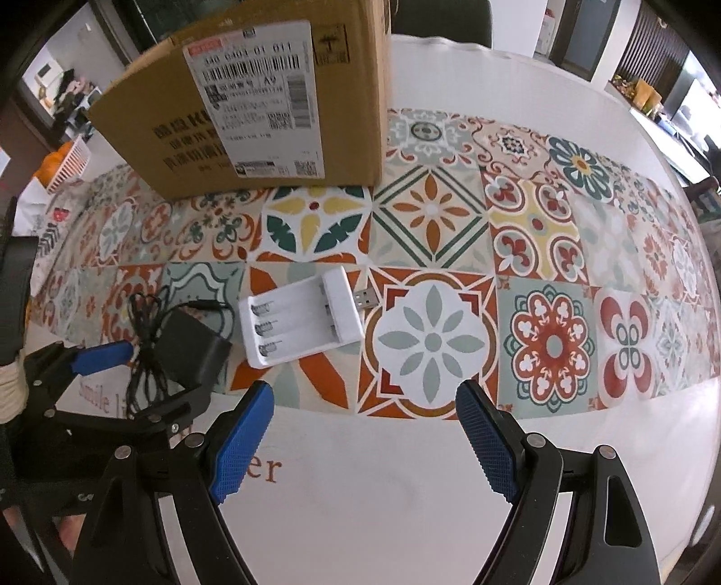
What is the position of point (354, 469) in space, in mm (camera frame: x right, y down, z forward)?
(-6, 100, 154)

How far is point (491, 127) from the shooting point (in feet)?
0.738

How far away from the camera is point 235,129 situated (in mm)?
144

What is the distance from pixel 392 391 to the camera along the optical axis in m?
0.166

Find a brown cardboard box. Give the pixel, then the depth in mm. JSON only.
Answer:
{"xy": [253, 104], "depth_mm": 125}

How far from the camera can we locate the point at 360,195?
20.6cm

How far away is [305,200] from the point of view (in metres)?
0.209

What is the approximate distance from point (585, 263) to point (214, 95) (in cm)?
30.0

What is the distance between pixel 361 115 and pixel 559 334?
198 millimetres

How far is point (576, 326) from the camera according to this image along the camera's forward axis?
0.541ft

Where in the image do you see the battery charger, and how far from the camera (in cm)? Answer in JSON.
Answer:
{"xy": [302, 322], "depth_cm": 17.1}

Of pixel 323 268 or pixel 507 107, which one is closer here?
pixel 323 268

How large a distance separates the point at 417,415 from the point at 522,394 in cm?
7.2

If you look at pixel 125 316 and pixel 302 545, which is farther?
pixel 125 316

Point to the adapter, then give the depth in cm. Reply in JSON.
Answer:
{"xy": [194, 349], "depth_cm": 15.5}

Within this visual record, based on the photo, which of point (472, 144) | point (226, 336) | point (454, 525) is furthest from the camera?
point (472, 144)

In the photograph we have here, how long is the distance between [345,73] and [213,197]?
178mm

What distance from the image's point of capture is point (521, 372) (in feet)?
0.528

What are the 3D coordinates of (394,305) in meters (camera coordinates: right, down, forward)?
(0.020, -0.003, 0.180)

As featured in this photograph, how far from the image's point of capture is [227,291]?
192mm
